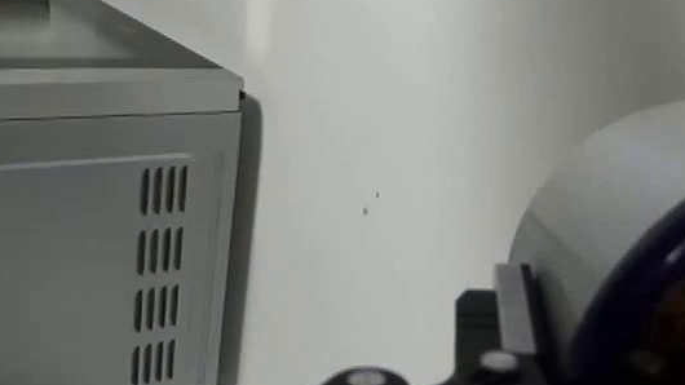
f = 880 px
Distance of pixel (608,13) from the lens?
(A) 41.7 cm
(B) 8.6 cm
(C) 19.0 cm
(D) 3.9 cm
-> (A)
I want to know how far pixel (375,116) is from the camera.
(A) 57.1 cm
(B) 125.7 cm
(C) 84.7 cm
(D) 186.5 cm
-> (A)
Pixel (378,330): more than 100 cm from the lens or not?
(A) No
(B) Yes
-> (A)
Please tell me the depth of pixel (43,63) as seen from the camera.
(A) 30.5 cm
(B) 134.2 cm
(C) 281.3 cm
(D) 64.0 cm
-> (D)
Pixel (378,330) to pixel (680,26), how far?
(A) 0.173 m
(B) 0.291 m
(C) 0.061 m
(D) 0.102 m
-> (B)
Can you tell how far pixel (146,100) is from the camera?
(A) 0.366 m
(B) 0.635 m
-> (B)
